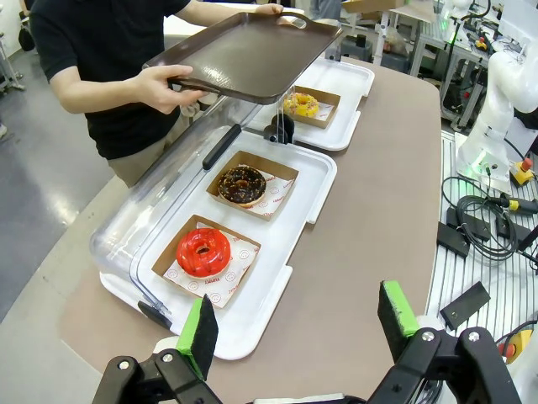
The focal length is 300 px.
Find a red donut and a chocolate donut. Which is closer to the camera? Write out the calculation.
Red donut: pixel (203, 256), depth ~ 48.5 cm
Chocolate donut: pixel (241, 185), depth ~ 58.9 cm
Comparison: 48.5 < 58.9
Closer: red donut
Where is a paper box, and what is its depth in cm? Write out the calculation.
Position in the image: (281, 177)
Endpoints: (221, 171), (287, 197)
Span in pixels = sqrt((287 - 221)**2 + (197 - 171)**2) = 71 px
Real span ~ 14.4 cm
Depth = focal length * real span / span in pixels = 300 * 14.4 / 71 = 60.8 cm
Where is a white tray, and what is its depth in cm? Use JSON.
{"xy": [348, 80], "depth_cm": 88.8}
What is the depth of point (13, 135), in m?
2.170
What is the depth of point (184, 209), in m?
0.576
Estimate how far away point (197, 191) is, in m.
0.600
